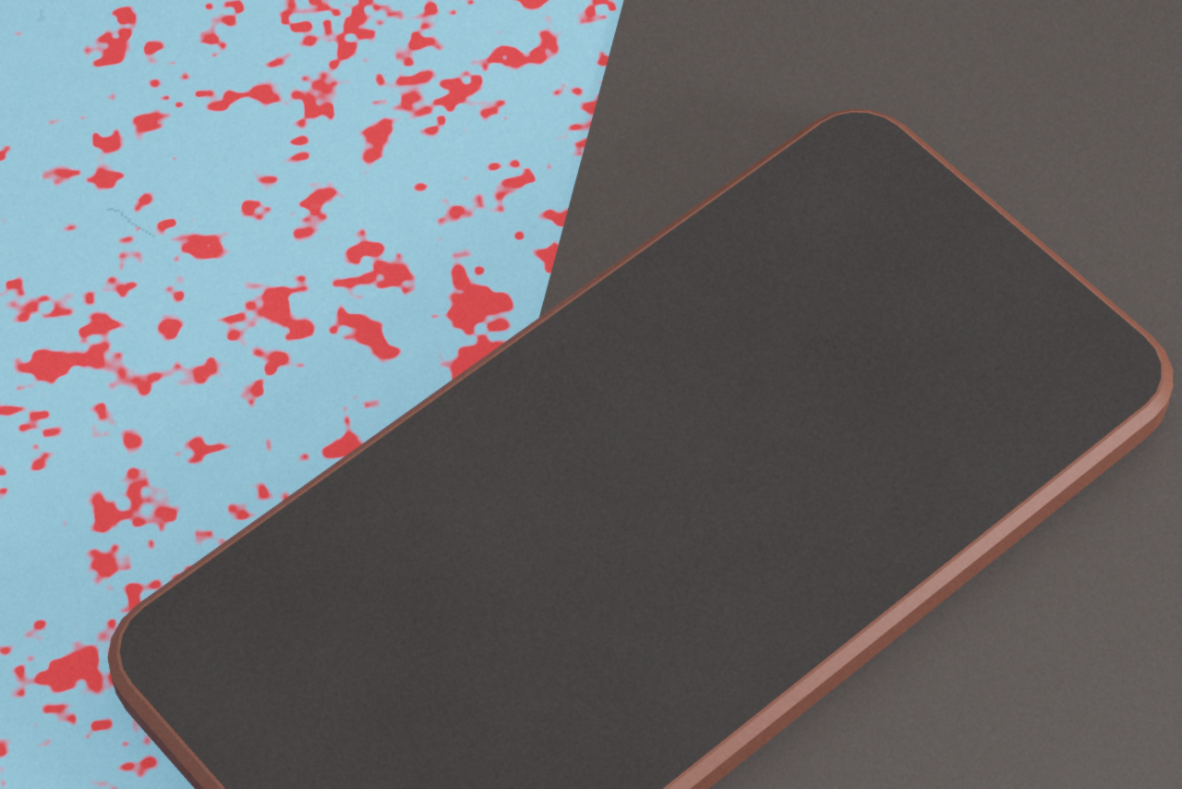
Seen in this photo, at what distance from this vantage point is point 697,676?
0.45 m

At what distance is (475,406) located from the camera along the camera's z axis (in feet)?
1.55

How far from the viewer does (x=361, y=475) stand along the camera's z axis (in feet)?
1.53

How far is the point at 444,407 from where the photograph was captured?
47.2 cm

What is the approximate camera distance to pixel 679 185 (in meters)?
0.50

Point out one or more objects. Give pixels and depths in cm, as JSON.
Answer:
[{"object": "phone", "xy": [661, 498], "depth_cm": 46.2}]

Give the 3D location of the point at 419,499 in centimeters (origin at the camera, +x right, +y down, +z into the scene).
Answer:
(-2.5, 1.6, 46.3)

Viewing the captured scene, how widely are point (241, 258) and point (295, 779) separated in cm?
9.8

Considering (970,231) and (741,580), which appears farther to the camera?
(970,231)

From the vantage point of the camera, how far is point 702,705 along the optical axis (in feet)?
1.46

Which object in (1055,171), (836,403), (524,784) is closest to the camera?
(524,784)

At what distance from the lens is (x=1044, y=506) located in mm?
463

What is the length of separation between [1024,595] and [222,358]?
0.425 feet

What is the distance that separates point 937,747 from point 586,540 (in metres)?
0.06

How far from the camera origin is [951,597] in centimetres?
46.2

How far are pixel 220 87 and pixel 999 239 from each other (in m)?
0.13

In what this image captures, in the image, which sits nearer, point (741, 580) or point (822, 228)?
point (741, 580)

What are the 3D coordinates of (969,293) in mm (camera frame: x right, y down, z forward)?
(58, -16, 482)
